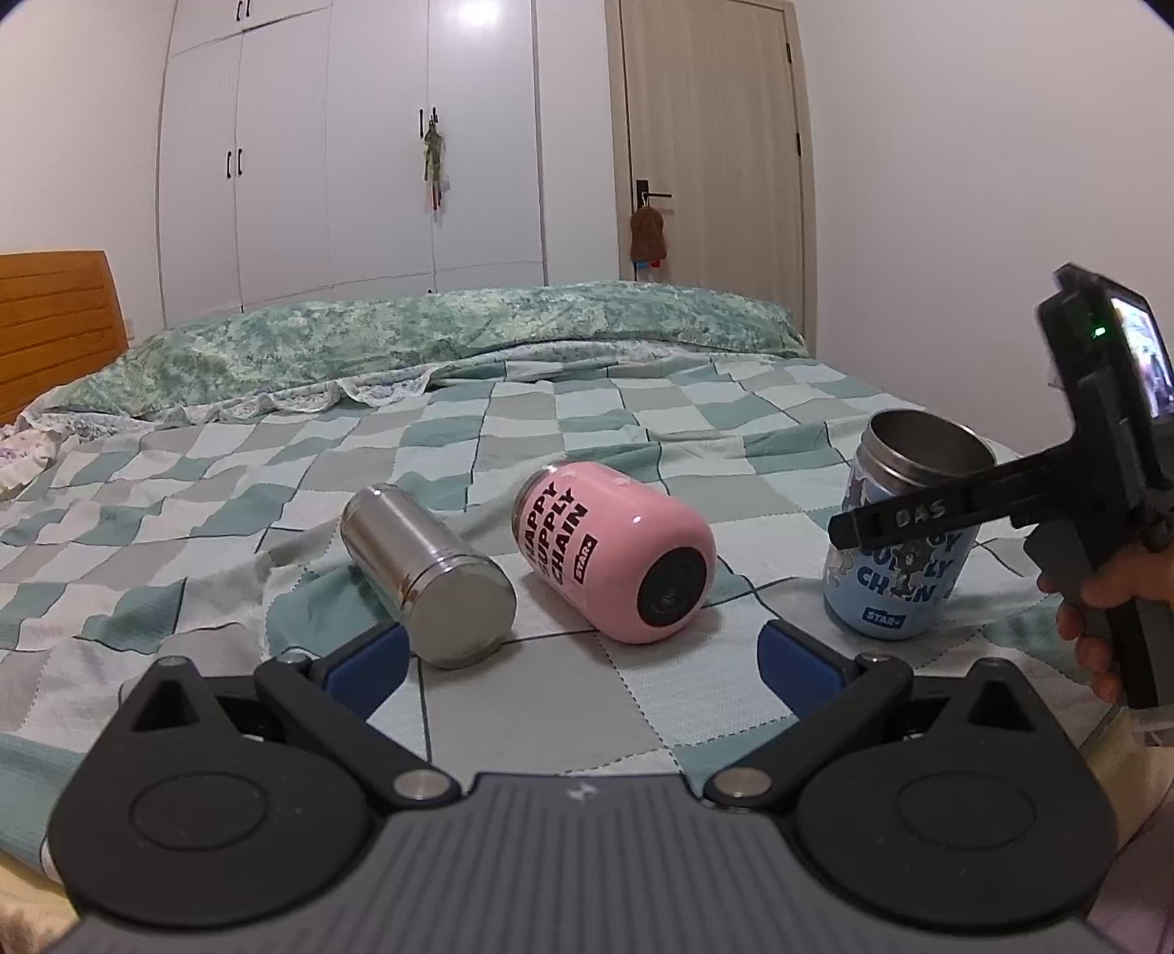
Does the pink cup span more than 0.04 meters in width?
A. Yes
B. No
A
If the tall steel flask seen at (454,601) marks the destination, how far should the pink cup seen at (625,551) travel left/right, up/down and forward/back as the camera sees it?
A. 0.086 meters right, 0.027 meters up, 0.004 meters forward
B. 0.086 meters left, 0.027 meters up, 0.004 meters forward
C. 0.086 meters right, 0.027 meters down, 0.004 meters forward
D. 0.086 meters left, 0.027 meters down, 0.004 meters forward
D
